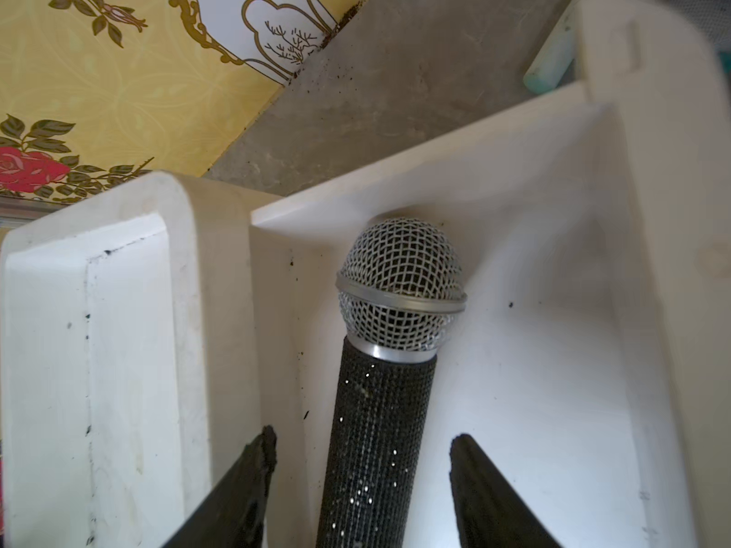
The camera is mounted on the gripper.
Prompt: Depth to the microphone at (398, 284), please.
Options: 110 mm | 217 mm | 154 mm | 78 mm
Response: 110 mm

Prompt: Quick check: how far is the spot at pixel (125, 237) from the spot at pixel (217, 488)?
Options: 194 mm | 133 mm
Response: 133 mm

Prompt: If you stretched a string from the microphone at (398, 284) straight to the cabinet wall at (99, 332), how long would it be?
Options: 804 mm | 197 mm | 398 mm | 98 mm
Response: 197 mm

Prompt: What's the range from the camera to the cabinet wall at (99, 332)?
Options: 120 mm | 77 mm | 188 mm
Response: 188 mm

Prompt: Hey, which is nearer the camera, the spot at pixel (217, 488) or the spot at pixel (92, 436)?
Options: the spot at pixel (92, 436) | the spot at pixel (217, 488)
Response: the spot at pixel (217, 488)

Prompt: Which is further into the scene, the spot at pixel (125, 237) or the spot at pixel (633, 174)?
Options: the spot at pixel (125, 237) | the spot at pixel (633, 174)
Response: the spot at pixel (125, 237)

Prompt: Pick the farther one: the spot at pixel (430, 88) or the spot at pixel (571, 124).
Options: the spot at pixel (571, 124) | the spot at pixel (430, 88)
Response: the spot at pixel (430, 88)

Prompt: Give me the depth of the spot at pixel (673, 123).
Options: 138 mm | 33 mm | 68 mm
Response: 68 mm

